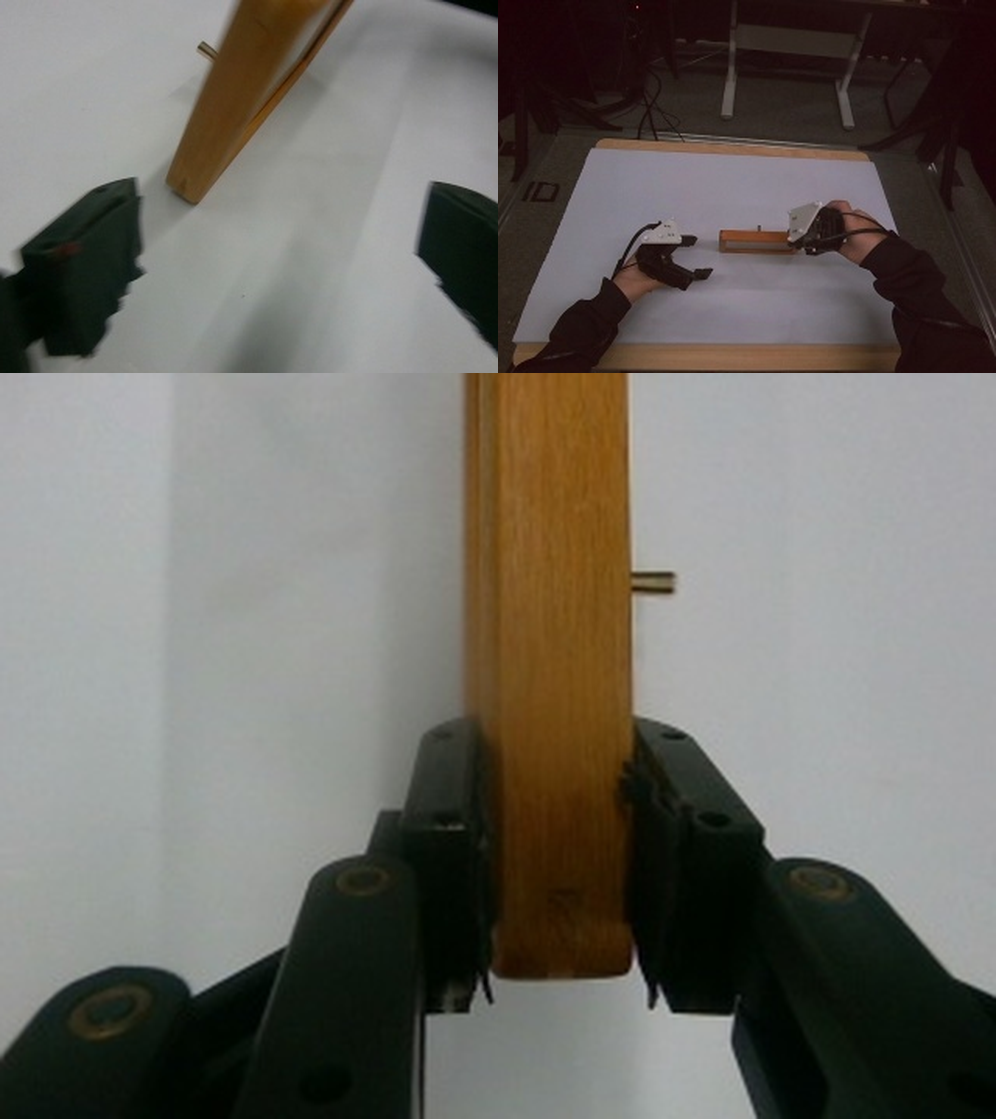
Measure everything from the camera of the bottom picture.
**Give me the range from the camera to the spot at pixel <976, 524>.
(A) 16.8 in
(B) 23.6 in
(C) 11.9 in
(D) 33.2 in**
(C)

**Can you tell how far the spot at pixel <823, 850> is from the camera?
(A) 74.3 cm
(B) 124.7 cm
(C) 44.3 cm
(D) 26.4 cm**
(D)

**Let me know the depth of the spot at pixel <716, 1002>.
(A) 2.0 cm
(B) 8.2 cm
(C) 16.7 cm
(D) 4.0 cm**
(B)

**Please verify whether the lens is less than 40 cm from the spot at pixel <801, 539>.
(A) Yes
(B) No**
(A)

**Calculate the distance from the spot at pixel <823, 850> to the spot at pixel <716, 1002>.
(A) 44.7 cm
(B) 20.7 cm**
(B)

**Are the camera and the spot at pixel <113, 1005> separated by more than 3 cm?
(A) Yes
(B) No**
(A)

